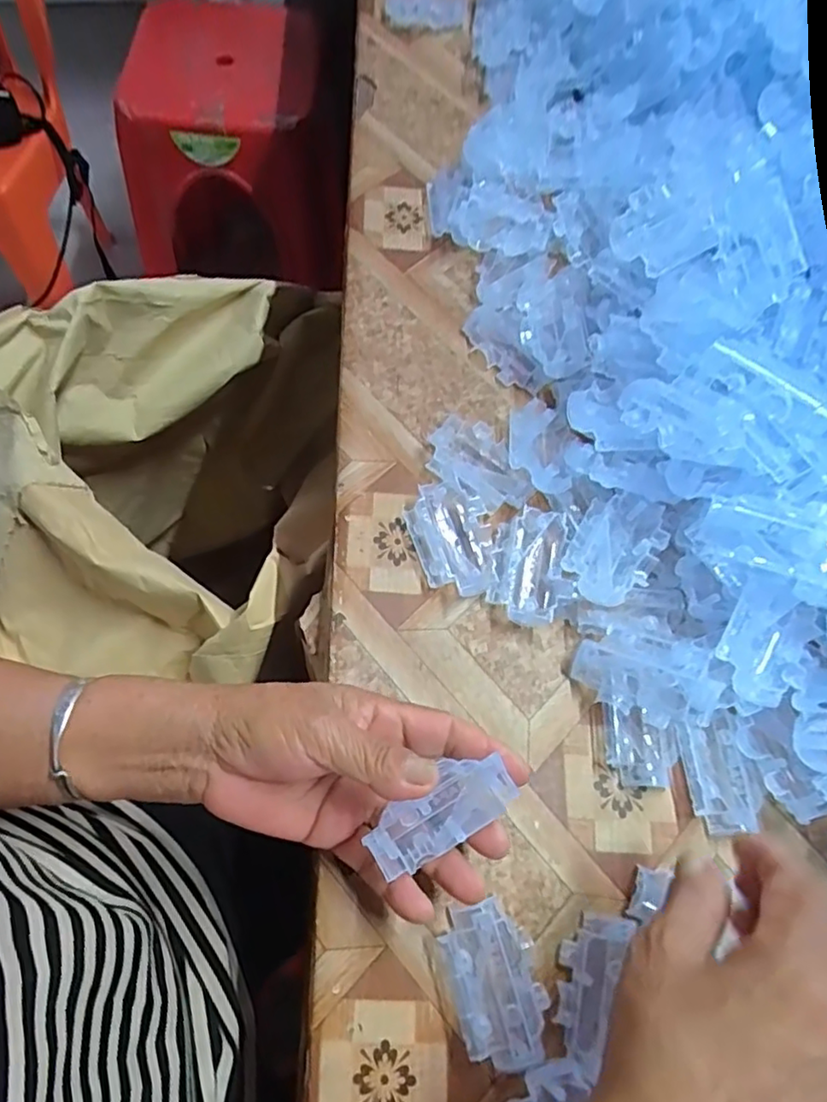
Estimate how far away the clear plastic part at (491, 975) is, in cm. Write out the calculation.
Endpoints: (460, 907), (522, 1074)
Actual size ≈ 8.1 cm
Size in pixels = sqrt((522 - 460)^2 + (1074 - 907)^2) = 178 px
Focal length ≈ 610 px
Depth = focal length * actual size / size in pixels = 610 * 8.1 / 178 = 27.8 cm
